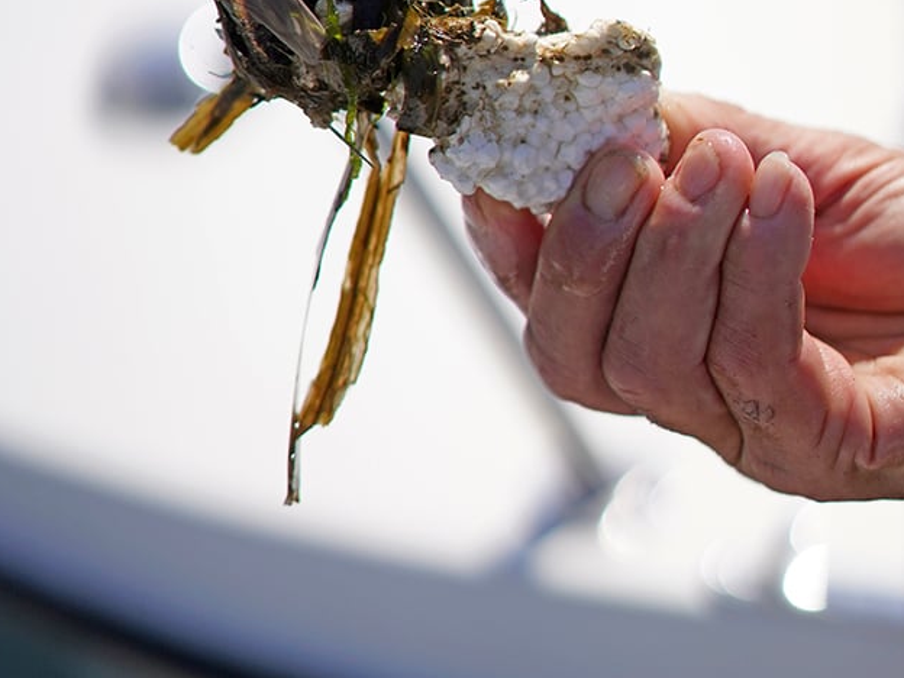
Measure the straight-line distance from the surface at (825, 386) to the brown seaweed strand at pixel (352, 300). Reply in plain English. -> They're about 0.098 m apart.
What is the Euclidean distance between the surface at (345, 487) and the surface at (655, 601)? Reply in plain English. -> It comes to 0.104 m.
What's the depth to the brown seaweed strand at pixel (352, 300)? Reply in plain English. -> Roughly 0.524 m.
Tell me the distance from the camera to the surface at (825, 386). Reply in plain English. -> 0.518 m.
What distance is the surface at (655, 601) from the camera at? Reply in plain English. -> Its depth is about 0.675 m.
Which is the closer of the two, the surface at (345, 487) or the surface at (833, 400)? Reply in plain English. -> It looks like the surface at (833, 400) is nearer.
